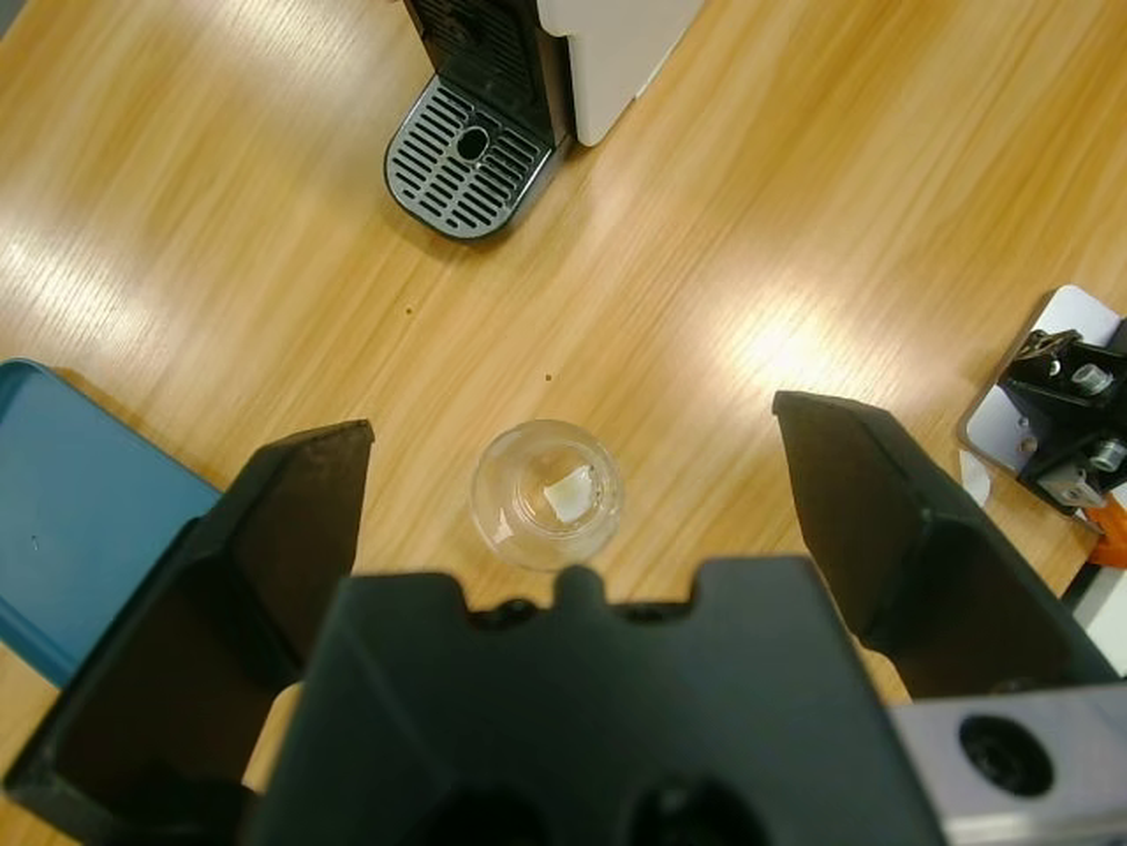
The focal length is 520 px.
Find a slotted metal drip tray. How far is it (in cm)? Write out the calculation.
Position in the image: (460, 166)
Edge pixels: (401, 129), (518, 204)
Apparent span = sqrt((518 - 401)^2 + (204 - 129)^2) = 139 px
Physical span ≈ 8.2 cm
Distance from the camera = focal length * physical span / apparent span = 520 * 8.2 / 139 = 30.7 cm
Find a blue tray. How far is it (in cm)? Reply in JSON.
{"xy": [95, 501], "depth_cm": 34.1}
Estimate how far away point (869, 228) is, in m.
0.31
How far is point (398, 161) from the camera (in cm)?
30.2
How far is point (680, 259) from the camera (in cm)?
31.6
